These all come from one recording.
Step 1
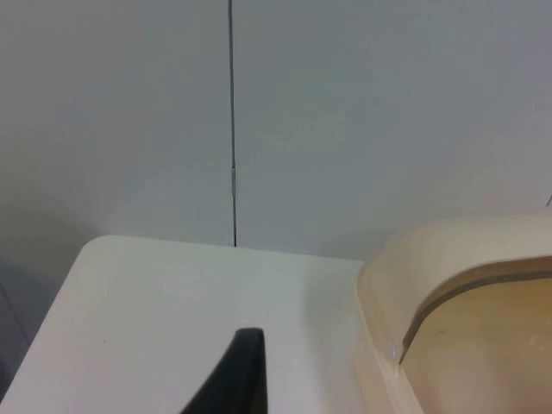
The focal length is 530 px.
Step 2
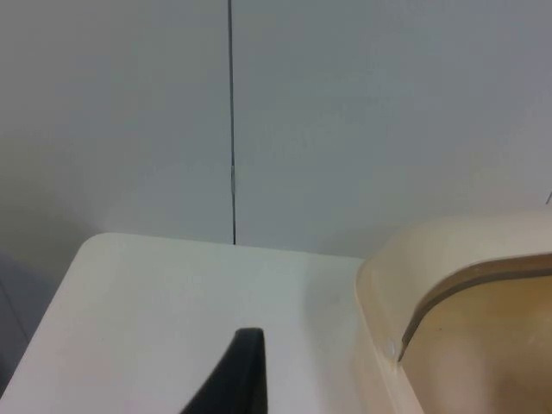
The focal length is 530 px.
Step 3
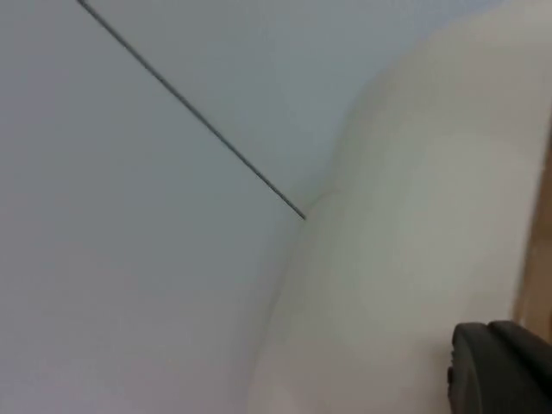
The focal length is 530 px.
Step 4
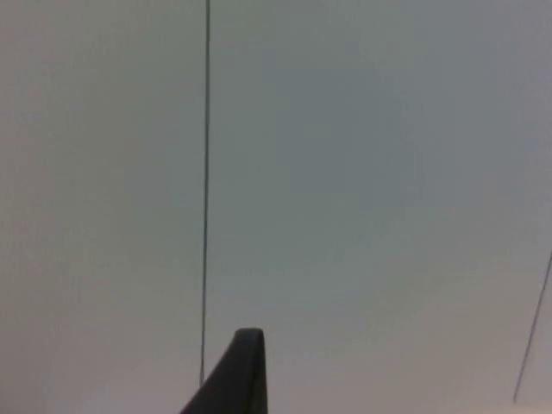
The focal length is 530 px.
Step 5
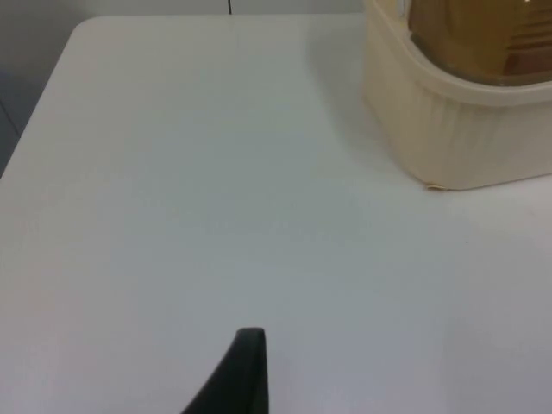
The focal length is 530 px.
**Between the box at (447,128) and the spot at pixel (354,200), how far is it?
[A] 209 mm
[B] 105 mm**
B

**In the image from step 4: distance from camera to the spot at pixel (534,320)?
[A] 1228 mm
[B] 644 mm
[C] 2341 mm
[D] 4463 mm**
B

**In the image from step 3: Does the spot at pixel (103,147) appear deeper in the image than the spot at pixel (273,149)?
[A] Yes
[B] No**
B

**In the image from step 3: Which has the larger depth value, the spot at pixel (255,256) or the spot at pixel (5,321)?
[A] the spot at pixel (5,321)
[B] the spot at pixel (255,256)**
B

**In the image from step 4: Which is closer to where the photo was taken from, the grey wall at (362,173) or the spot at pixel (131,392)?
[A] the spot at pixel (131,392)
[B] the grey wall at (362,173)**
B

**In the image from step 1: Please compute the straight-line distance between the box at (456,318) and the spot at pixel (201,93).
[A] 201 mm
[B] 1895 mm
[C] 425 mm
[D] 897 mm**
C

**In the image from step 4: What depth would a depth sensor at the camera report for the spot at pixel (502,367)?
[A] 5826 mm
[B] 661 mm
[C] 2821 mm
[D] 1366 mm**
B

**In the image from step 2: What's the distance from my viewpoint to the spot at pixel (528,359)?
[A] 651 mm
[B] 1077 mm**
A

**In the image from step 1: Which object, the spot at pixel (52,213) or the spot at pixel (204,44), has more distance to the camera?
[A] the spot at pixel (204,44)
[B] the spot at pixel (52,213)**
B

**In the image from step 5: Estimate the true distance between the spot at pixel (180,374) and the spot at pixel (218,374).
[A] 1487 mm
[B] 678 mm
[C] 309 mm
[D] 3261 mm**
C

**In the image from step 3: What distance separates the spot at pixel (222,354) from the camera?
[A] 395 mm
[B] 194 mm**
A

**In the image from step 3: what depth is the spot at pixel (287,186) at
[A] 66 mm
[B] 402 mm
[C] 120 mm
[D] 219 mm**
B

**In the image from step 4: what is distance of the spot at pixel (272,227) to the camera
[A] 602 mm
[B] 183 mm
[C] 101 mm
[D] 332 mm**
A

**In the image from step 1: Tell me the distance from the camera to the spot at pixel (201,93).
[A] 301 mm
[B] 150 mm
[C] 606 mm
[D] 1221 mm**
C

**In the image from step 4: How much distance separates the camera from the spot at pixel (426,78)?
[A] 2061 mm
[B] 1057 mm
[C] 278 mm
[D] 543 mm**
D

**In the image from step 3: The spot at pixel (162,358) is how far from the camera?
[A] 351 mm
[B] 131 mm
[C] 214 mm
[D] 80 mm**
A

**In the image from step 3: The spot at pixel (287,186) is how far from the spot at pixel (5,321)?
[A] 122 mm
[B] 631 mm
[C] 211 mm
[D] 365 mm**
C

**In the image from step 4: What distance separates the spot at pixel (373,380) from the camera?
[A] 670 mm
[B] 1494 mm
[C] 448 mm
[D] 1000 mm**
A

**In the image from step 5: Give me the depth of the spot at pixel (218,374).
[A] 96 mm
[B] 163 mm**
A

